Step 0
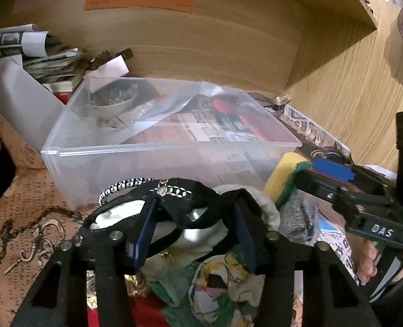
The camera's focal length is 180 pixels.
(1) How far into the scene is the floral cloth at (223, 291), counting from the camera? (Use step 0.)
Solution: 3.3 inches
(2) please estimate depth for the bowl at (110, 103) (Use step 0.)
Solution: 9.2 inches
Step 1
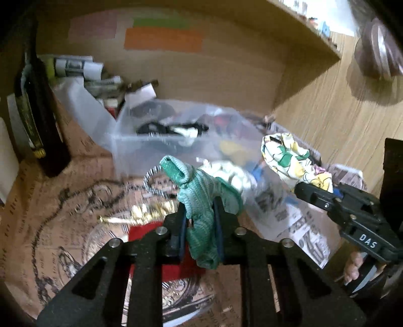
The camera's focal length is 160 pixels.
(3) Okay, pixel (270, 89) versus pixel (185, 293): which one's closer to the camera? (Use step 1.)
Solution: Pixel (185, 293)
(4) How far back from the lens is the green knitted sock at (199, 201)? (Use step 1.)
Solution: 3.9 inches
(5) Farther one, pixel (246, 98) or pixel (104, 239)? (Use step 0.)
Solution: Pixel (246, 98)
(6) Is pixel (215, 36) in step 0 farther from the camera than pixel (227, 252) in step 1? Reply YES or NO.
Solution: YES
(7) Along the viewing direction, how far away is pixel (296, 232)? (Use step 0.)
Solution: 5.0 inches
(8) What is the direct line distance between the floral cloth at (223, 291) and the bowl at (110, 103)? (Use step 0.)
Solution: 10.7 inches
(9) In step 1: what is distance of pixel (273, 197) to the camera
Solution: 7.4 inches
